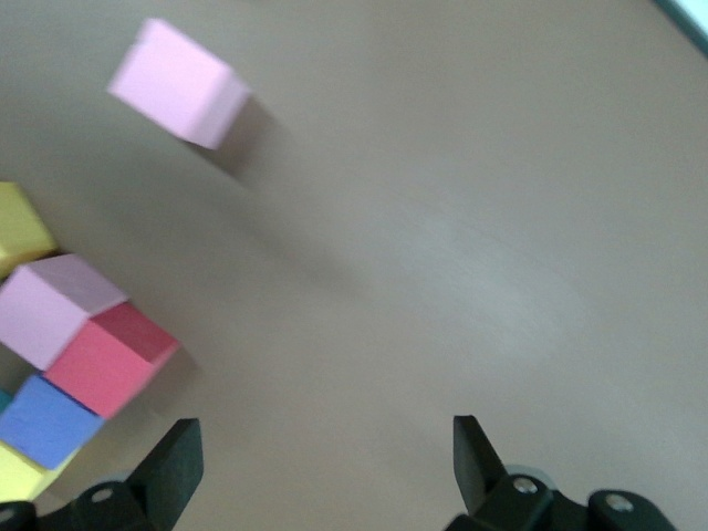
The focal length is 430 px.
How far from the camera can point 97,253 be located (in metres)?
0.374

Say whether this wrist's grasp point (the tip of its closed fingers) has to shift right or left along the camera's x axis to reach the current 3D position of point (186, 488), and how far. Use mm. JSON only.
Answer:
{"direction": "left", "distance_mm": 44}

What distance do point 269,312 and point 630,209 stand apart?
0.337m

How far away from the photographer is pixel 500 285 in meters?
0.388

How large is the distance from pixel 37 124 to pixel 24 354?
0.623 feet

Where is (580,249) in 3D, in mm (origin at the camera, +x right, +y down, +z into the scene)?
(202, -16, 385)

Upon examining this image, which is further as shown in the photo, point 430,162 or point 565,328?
point 565,328

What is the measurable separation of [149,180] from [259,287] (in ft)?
0.427

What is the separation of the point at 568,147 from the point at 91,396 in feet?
1.456

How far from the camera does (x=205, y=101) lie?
0.958 feet

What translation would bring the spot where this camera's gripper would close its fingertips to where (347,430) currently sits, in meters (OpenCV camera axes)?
(0.003, 0.095, 0.239)

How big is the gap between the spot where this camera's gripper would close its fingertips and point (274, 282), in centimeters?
23.0

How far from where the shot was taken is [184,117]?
0.293 metres

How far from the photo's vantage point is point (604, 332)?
1.302 ft

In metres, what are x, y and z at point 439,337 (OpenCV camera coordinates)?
(0.076, 0.065, 0.393)

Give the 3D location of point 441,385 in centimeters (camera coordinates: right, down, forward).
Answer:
(8.0, 11.0, 39.9)

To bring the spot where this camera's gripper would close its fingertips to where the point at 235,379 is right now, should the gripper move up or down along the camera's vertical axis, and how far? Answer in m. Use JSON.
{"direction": "down", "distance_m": 0.044}

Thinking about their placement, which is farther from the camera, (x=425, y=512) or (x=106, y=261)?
(x=425, y=512)

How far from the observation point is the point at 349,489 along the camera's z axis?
411 mm

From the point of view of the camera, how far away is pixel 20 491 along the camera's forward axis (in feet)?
1.095

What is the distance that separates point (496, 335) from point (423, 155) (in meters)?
0.177

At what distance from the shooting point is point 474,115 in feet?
1.202

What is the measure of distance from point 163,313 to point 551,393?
36.7cm

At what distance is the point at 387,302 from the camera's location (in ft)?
1.268
